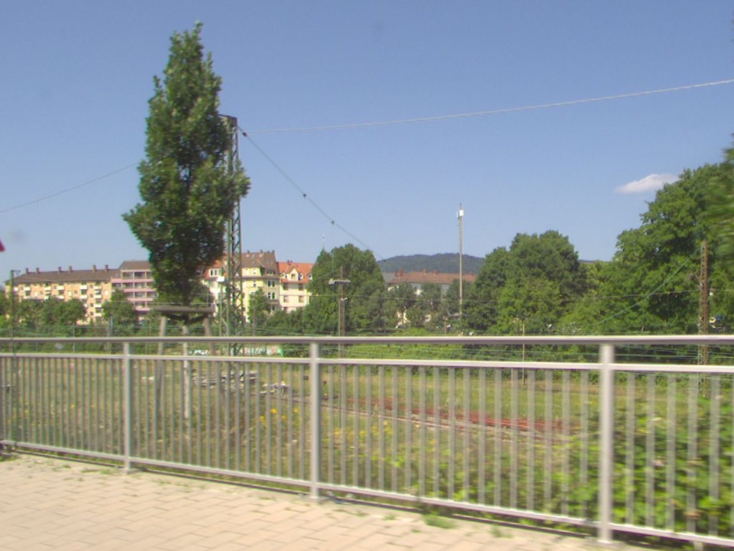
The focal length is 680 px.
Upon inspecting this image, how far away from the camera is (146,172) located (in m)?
8.78

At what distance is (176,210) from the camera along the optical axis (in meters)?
8.80

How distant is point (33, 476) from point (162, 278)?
2986 mm

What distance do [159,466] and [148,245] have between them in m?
3.01

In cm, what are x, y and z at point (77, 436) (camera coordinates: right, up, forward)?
(-361, -197, 891)

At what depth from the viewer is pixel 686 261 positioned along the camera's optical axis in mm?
75129

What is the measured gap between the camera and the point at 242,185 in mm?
9329

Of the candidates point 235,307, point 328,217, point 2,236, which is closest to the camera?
point 2,236

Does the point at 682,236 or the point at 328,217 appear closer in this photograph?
the point at 328,217

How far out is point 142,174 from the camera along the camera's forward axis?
8703 millimetres

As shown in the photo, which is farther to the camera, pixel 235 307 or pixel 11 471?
pixel 235 307

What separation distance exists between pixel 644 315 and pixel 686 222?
11.2 meters

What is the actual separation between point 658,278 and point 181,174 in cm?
7482

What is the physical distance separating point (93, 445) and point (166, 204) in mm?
3120

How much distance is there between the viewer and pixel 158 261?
9206mm

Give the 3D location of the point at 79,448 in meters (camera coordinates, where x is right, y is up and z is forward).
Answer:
(-3.22, -1.90, 8.02)

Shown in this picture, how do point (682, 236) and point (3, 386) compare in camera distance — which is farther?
point (682, 236)

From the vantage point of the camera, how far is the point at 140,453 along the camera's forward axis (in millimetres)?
7711

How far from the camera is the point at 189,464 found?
736 centimetres

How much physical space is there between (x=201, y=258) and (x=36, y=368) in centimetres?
233

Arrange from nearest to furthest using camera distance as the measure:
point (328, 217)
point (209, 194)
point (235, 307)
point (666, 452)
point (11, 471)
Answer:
point (666, 452) < point (11, 471) < point (209, 194) < point (235, 307) < point (328, 217)

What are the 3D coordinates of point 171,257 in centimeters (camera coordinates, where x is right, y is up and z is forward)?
(-242, 20, 898)

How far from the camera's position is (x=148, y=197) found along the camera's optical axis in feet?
29.4
